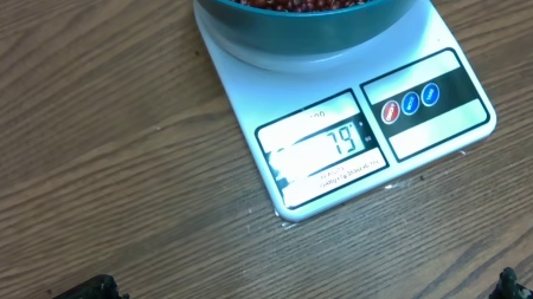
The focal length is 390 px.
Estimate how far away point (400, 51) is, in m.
0.25
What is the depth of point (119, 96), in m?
0.27
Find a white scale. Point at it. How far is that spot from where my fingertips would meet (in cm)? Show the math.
Where the fingertips would meet: at (306, 298), depth ≈ 9.5 cm
White scale: at (352, 115), depth ≈ 24.1 cm
Ahead = object depth − fingertip depth = 24.1 − 9.5 = 14.6 cm
Right of the fingertips ≈ 2.7 cm
Down from the fingertips ≈ -6.4 cm
Total distance = √(ahead² + right² + down²) = √(14.6² + 2.7² + (-6.4)²) = 16.2 cm
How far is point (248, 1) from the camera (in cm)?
22.8
